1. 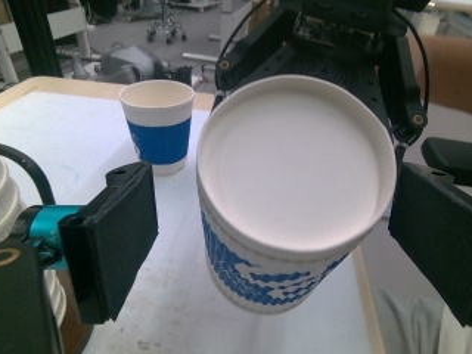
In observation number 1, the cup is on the left.
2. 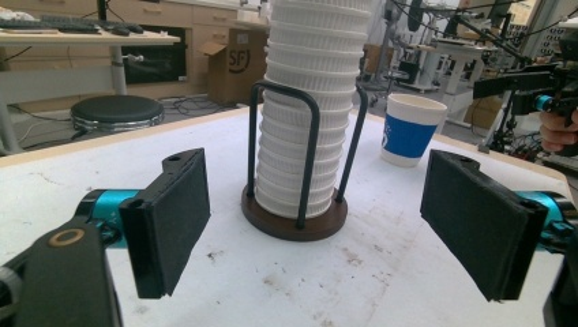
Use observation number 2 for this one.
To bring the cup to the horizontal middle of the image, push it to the left.
